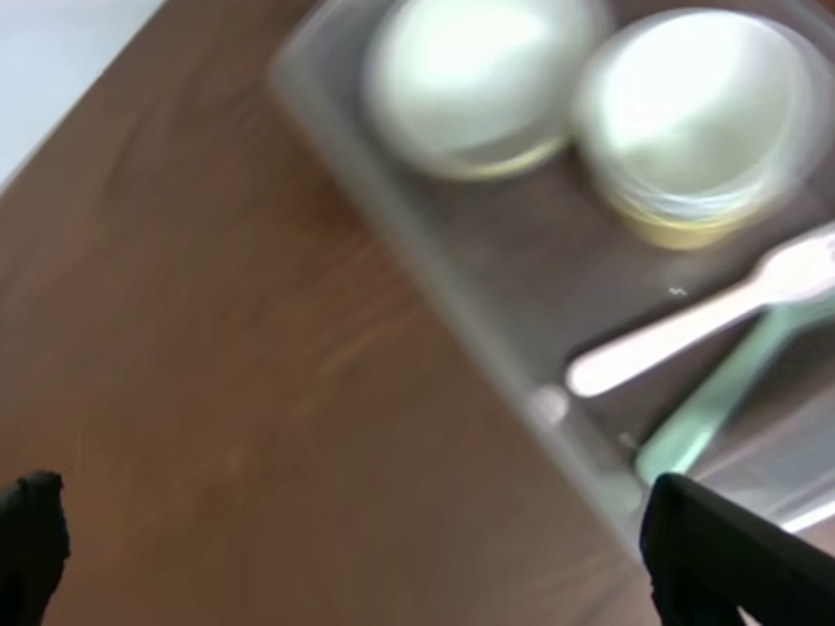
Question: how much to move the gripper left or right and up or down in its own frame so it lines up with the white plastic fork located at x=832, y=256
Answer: Move 242 millimetres to the right and 42 millimetres down.

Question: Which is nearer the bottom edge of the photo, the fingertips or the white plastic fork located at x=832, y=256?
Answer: The fingertips are closer to the bottom edge than the white plastic fork located at x=832, y=256.

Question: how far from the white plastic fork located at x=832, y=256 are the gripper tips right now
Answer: I'd put it at 319 millimetres.

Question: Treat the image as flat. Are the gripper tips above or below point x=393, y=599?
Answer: The gripper tips appear above point x=393, y=599 in the image.

